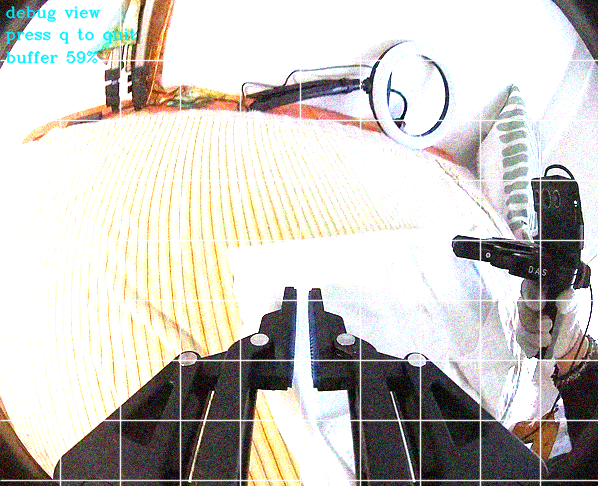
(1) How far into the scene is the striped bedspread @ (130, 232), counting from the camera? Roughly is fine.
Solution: Looks like 13 centimetres.
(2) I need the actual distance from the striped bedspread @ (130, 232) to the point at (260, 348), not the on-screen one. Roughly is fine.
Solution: Around 13 centimetres, point to point.
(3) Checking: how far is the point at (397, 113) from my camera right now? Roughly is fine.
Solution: The point at (397, 113) sits about 42 centimetres away.
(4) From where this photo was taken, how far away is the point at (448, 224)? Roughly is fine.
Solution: It's 28 centimetres away.
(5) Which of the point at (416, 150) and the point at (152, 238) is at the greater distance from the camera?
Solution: The point at (416, 150) is the more distant one.
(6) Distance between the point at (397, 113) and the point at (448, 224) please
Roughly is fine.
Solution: Somewhere around 30 centimetres.
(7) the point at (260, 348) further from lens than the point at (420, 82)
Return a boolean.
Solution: False
